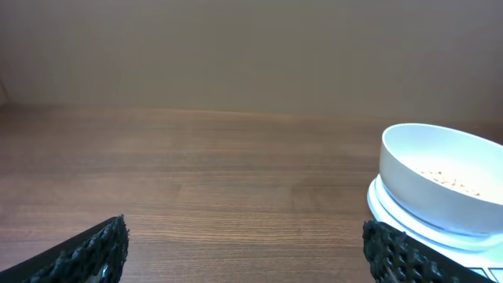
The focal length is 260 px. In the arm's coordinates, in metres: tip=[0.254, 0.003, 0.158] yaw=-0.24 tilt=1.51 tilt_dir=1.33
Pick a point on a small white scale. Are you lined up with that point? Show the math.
Small white scale: pixel (475, 251)
Spot straight below the gripper: below the picture
Offset right in the picture: about 0.247 m
Offset up in the picture: about 0.113 m
Picture right, in the arm's axes = (cos(yaw), sin(yaw)) = (cos(-0.24), sin(-0.24)) = (0.971, -0.238)
Picture up, in the arm's axes = (-sin(yaw), cos(yaw)) = (0.238, 0.971)
Move = offset right * picture right + offset up * picture up = 0.247 * (0.971, -0.238) + 0.113 * (0.238, 0.971) = (0.267, 0.051) m
Goal = tip + move = (0.254, 0.003) + (0.267, 0.051) = (0.521, 0.054) m
Distance to move = sqrt(0.267^2 + 0.051^2) = 0.272 m
Lined up (within 0.02 m)? 0.272 >= 0.02, so no
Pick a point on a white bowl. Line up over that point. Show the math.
White bowl: pixel (423, 146)
Spot straight below the gripper: below the picture
Offset right in the picture: about 0.252 m
Offset up in the picture: about 0.251 m
Picture right, in the arm's axes = (cos(yaw), sin(yaw)) = (cos(-0.24), sin(-0.24)) = (0.971, -0.238)
Picture up, in the arm's axes = (-sin(yaw), cos(yaw)) = (0.238, 0.971)
Move = offset right * picture right + offset up * picture up = 0.252 * (0.971, -0.238) + 0.251 * (0.238, 0.971) = (0.304, 0.184) m
Goal = tip + move = (0.254, 0.003) + (0.304, 0.184) = (0.558, 0.187) m
Distance to move = sqrt(0.304^2 + 0.184^2) = 0.355 m
Already lined up (within 0.02 m)? 0.355 >= 0.02, so no
